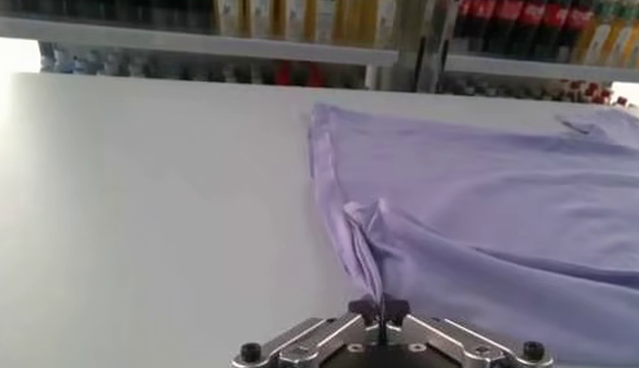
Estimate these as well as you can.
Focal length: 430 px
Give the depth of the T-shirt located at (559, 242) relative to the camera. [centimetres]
30.4
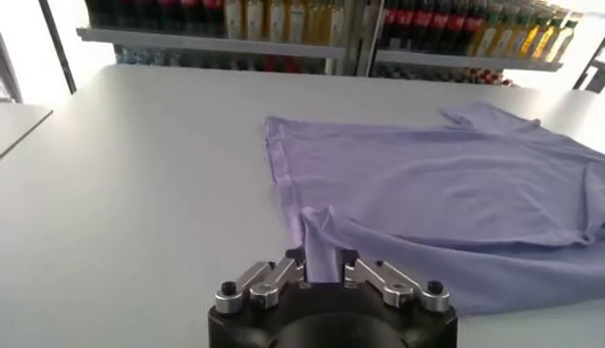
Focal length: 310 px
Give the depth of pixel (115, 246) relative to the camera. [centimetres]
27.3
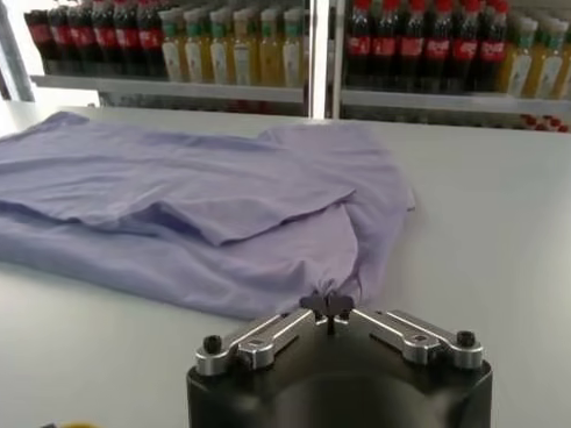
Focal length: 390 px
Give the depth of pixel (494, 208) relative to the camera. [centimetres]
39.1
